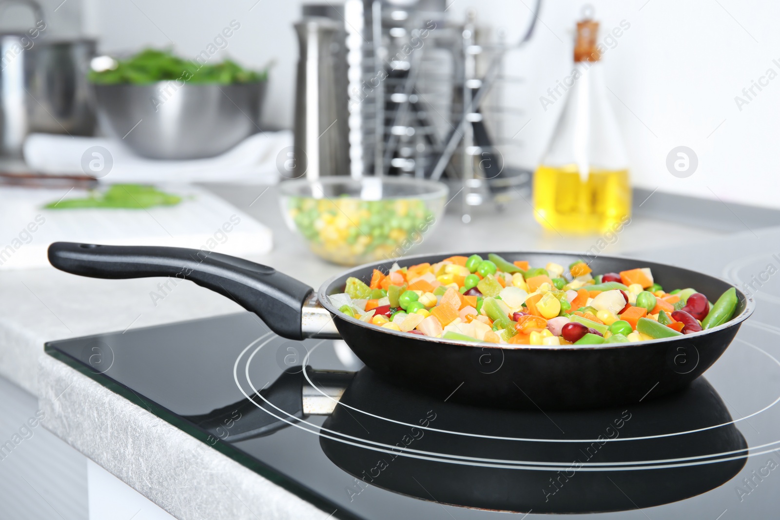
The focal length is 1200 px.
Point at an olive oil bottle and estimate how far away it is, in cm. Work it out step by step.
Location: (583, 152)
Edges: (580, 233), (588, 19)
Size in the image = sqrt((588 - 580)**2 + (233 - 19)**2) = 214 px
Real size ~ 21.1 cm
Depth = focal length * real size / size in the image = 1200 * 21.1 / 214 = 118.3 cm
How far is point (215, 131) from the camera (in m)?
1.525
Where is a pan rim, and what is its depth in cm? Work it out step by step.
Location: (507, 346)
Edges: (320, 302), (747, 315)
Size in the image = sqrt((747 - 320)**2 + (315 - 302)**2) = 427 px
Real size ~ 25.5 cm
Depth = focal length * real size / size in the image = 1200 * 25.5 / 427 = 71.7 cm
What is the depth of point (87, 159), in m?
1.551
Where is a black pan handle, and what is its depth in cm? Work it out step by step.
Location: (198, 270)
Edges: (50, 246), (303, 300)
Size in the image = sqrt((303 - 50)**2 + (300 - 246)**2) = 259 px
Real size ~ 16.4 cm
Depth = focal length * real size / size in the image = 1200 * 16.4 / 259 = 76.0 cm
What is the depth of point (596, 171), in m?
1.166
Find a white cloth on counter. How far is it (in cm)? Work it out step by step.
Location: (152, 170)
Edges: (26, 156), (276, 163)
Size in the image = sqrt((276 - 26)**2 + (163 - 156)**2) = 250 px
Real size ~ 32.1 cm
Depth = focal length * real size / size in the image = 1200 * 32.1 / 250 = 154.1 cm
